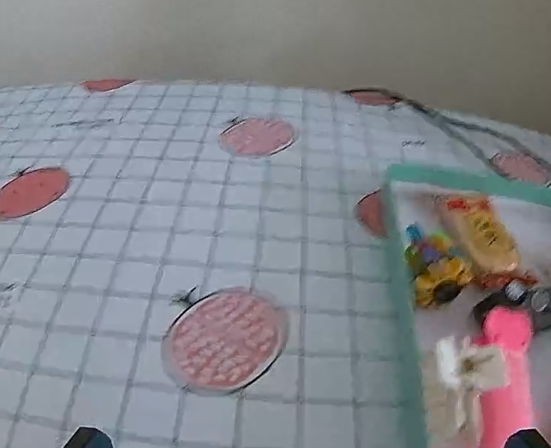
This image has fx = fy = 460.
Q: Need depth of the gridded tablecloth near 83,249 from the camera.
Options: 3.9 in | 6.7 in | 11.6 in
A: 11.6 in
Q: what is distance of pixel 225,350 to the camera
Options: 5.0 in | 9.5 in
A: 9.5 in
Q: Range to pixel 477,198?
Options: 12.6 in | 30.4 in | 19.6 in
A: 12.6 in
Q: What's the camera depth reading for pixel 211,405?
Options: 5.6 in | 8.5 in
A: 8.5 in
Q: Find out if pixel 282,407 is farther than 7 in from the camera
Options: No | Yes
A: Yes
Q: How far off is pixel 436,321 from the gridded tablecloth near 83,249?
Options: 15.7 in | 9.1 in | 3.1 in | 5.3 in
A: 9.1 in
Q: Length of the straight line joining pixel 211,405 and pixel 31,426?
Options: 3.8 in | 7.9 in
A: 3.8 in
Q: What is the true 3D distance from pixel 477,198 to pixel 282,407?
Options: 8.3 in | 2.3 in | 1.2 in | 4.3 in
A: 8.3 in
